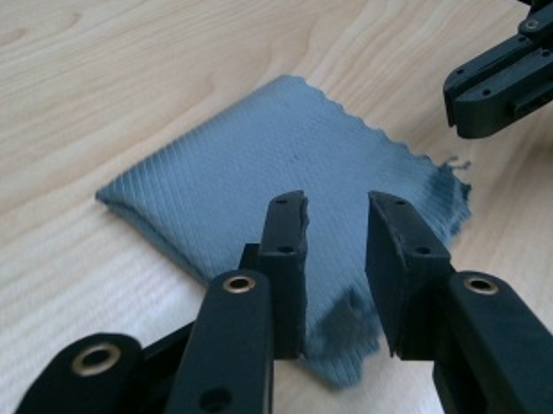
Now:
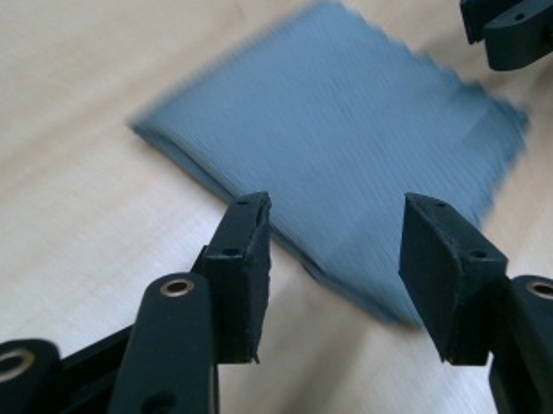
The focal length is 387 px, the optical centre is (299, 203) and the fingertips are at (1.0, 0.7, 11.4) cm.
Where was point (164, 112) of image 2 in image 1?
[130, 181]
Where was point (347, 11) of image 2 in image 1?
[309, 88]
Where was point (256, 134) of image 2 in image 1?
[218, 204]
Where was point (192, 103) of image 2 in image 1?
[157, 173]
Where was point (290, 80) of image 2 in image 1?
[252, 152]
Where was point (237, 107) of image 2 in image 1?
[200, 177]
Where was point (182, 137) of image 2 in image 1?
[146, 208]
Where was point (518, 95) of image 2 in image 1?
[463, 169]
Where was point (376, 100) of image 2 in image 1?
[332, 173]
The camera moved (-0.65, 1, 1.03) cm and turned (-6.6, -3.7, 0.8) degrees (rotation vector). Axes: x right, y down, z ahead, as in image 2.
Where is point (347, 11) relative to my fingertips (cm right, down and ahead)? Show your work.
Same point in image 1: (309, 88)
Lens distortion: small
Without the rotation = (309, 88) rotated by (6.6, 3.7, -0.8) degrees = (333, 37)
Parallax in y = 37 - 11 = 26 px
Pixels from centre = 37 - 203 = -166 px
Depth = (focal length * move down - pixels from centre * move ahead) / parallax = (387 * 1 - (-166) * 1.03) / 26 = (387 - (-170.98)) / 26 = 557.98 / 26 = 21.5 cm
Right of the camera = (x - centre x) * depth / focal length = (347 - 299) * 21.5 / 387 = 2.7 cm
Down from the camera = (y - centre y) * depth / focal length = (11 - 203) * 21.5 / 387 = -10.7 cm
Offset = (right, down, depth) - fingertips = (2.7, -10.7, 21.5) - (1.0, 0.7, 11.4) = (1.7, -11.4, 10.1) cm
If I closed now, would that point be between the fingertips? no
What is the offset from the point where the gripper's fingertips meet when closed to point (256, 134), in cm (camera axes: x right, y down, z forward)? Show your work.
Same point in image 1: (218, 204)
Lens distortion: small
Without the rotation = (218, 204) rotated by (6.6, 3.7, -0.8) degrees = (243, 160)
Parallax in y = 160 - 134 = 26 px
Pixels from centre = 160 - 203 = -43 px
Depth = (focal length * move down - pixels from centre * move ahead) / parallax = (387 * 1 - (-43) * 1.03) / 26 = (387 - (-44.29)) / 26 = 431.29 / 26 = 16.6 cm
Right of the camera = (x - centre x) * depth / focal length = (256 - 299) * 16.6 / 387 = -1.8 cm
Down from the camera = (y - centre y) * depth / focal length = (134 - 203) * 16.6 / 387 = -3.0 cm
Offset = (right, down, depth) - fingertips = (-1.8, -3.0, 16.6) - (1.0, 0.7, 11.4) = (-2.8, -3.7, 5.2) cm
If I closed now, would that point be between the fingertips? no
